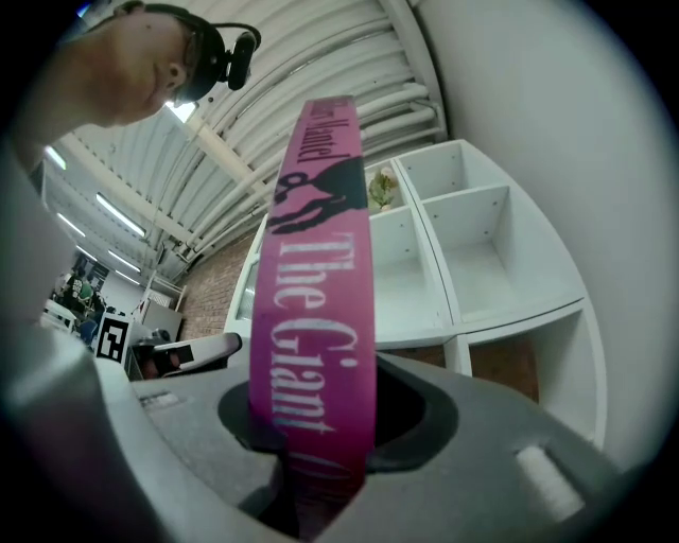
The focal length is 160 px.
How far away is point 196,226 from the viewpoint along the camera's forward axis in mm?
2333

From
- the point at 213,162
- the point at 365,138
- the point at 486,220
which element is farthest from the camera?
the point at 213,162

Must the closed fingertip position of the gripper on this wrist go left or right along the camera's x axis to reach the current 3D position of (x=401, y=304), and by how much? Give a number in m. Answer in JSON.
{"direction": "right", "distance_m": 0.216}

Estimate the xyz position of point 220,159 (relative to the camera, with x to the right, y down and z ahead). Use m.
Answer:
(-1.273, -1.163, 1.266)

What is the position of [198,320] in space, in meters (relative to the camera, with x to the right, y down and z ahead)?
(-1.670, 0.611, 1.486)

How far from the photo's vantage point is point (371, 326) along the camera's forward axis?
0.176 feet

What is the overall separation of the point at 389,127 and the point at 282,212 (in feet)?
4.43

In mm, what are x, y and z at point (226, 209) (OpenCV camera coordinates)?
(-1399, -736, 1667)

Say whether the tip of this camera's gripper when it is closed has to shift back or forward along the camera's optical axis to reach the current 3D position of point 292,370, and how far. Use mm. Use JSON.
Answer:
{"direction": "back", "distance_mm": 57}

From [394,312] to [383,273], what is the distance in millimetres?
163

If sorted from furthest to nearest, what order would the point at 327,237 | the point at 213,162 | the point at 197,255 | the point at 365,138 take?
1. the point at 197,255
2. the point at 213,162
3. the point at 365,138
4. the point at 327,237

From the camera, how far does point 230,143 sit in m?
1.30

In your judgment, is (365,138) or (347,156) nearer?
(347,156)

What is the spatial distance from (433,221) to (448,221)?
0.165 ft

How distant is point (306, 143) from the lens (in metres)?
0.09

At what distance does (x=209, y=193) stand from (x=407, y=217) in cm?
267.9

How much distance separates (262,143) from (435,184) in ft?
5.70

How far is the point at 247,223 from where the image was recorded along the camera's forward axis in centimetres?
185.6

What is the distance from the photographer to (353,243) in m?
0.06

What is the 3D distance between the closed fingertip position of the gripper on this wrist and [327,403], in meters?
0.06

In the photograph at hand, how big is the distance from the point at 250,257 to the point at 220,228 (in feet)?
5.62

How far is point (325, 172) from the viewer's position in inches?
3.01

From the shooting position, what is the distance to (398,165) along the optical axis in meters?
0.54

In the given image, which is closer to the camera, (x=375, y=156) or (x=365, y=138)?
(x=365, y=138)

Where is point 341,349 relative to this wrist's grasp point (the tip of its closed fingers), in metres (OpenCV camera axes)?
(0.007, -0.026, -0.055)

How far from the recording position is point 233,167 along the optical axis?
1.38 metres

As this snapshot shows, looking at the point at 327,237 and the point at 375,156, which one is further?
the point at 375,156
